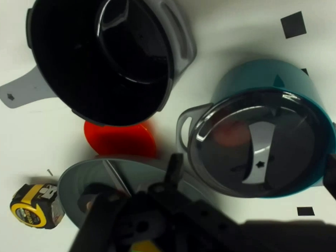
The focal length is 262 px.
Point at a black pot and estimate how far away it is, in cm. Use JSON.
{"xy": [65, 71], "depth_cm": 22.6}
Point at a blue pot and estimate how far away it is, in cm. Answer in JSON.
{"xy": [268, 76], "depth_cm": 20.6}
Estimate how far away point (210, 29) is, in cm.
25.0
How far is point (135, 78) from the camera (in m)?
0.274
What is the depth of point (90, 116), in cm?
22.5
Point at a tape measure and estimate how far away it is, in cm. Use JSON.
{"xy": [37, 207], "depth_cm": 39.2}
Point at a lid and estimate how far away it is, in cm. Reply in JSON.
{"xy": [227, 167], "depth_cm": 22.6}
